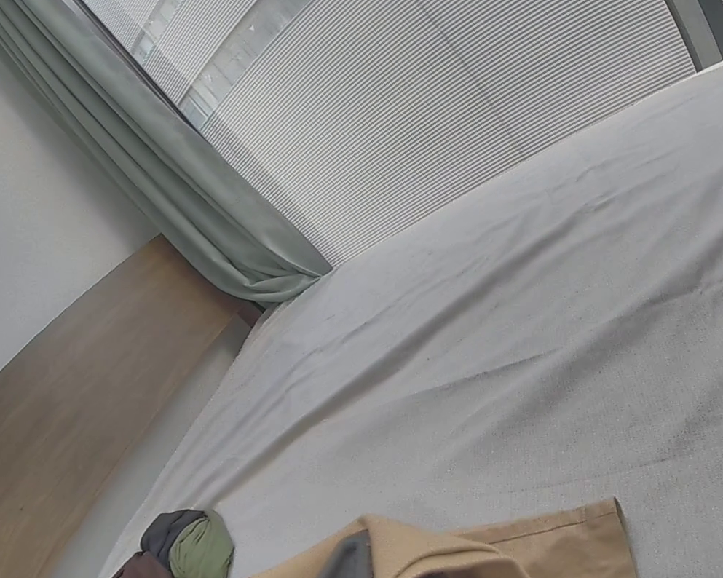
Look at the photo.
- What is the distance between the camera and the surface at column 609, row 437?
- About 23.2 centimetres
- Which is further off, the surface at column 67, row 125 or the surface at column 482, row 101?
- The surface at column 67, row 125
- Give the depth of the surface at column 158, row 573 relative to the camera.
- About 40.0 centimetres
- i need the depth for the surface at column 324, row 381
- About 62.5 centimetres
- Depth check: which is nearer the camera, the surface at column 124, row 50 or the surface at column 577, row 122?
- The surface at column 577, row 122
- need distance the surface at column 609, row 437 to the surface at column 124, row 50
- About 167.8 centimetres
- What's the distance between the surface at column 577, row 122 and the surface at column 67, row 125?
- About 161.9 centimetres
